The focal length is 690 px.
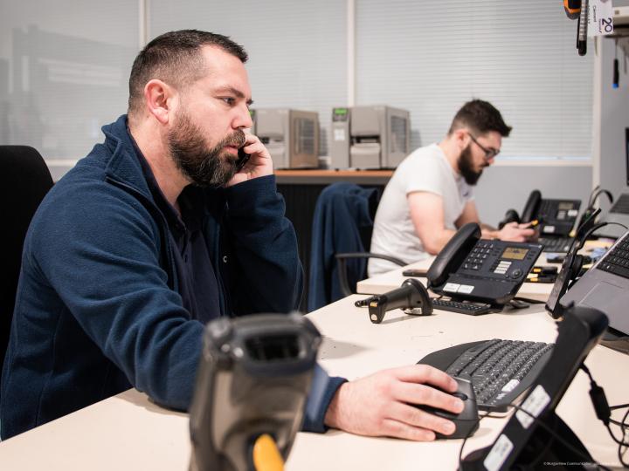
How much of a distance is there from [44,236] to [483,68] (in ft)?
14.2

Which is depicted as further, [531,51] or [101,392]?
[531,51]

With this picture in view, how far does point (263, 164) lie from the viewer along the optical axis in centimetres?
152

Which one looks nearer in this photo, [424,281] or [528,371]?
[528,371]

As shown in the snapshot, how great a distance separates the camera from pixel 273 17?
5410 mm

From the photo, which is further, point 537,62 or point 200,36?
point 537,62

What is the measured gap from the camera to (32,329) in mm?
1126

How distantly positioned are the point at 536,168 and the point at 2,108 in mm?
4662

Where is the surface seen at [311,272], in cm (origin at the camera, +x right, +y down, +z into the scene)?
(-1, 15, 281)

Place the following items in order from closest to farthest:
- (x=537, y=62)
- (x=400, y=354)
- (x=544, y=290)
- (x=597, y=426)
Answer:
(x=597, y=426) → (x=400, y=354) → (x=544, y=290) → (x=537, y=62)

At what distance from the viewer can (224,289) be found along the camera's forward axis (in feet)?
4.96

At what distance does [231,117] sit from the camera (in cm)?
130

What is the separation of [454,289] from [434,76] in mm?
3589

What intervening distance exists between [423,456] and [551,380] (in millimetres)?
248

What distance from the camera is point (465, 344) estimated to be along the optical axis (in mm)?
1174

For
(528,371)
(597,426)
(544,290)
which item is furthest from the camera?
(544,290)

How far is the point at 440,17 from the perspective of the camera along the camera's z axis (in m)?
4.94

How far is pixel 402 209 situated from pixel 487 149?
20.8 inches

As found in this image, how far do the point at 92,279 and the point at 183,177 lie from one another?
409 mm

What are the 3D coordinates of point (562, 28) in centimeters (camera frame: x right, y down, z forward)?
(167, -140, 467)

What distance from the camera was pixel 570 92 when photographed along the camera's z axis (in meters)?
4.66

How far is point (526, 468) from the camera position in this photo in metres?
0.61

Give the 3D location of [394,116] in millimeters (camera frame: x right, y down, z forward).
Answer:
(530, -790, 4594)
